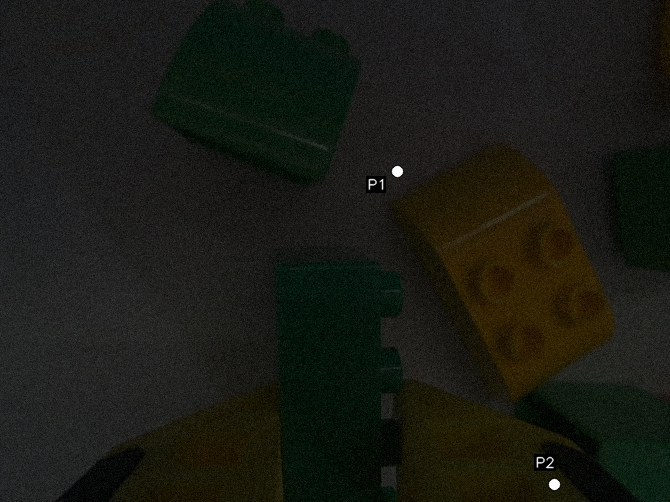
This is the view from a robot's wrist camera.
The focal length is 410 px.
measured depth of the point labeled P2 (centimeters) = 5.4
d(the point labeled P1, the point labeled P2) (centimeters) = 7.5
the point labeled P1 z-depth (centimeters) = 10.7
